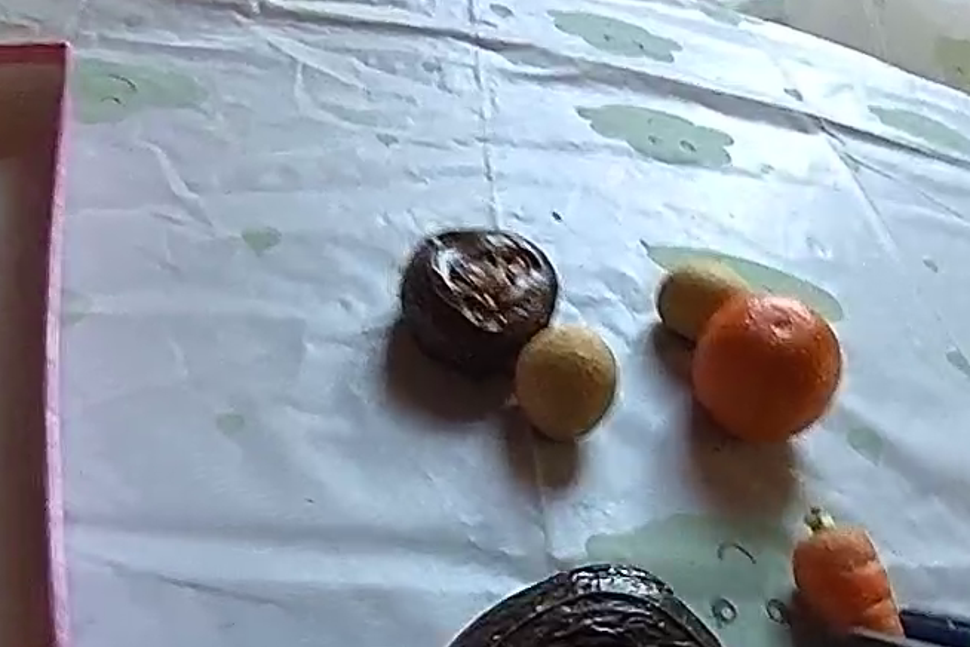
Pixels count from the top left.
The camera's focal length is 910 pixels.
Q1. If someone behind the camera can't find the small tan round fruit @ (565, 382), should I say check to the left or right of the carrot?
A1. Left

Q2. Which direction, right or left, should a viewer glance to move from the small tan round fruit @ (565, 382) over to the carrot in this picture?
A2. Right

